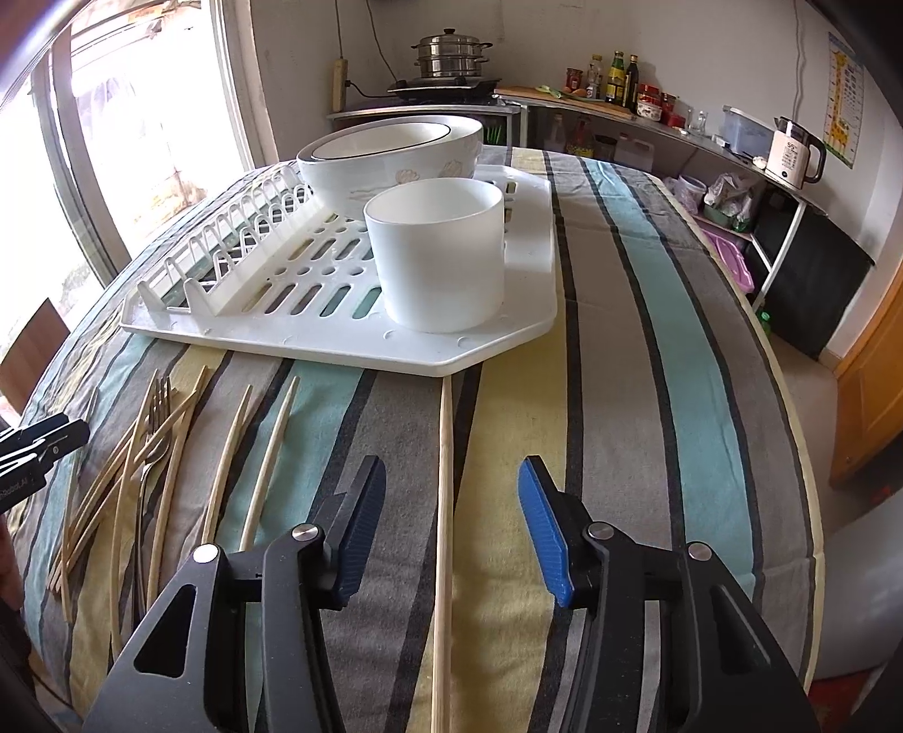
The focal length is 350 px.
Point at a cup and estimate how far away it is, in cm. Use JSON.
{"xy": [437, 233], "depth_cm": 13.2}
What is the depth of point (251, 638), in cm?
9.5
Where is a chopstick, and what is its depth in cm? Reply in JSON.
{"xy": [258, 497], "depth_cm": 13.1}
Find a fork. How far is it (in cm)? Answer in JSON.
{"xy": [161, 408], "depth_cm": 15.9}
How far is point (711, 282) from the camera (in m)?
0.223
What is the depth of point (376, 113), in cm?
94.2
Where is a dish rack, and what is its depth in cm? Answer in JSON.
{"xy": [277, 276], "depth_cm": 23.2}
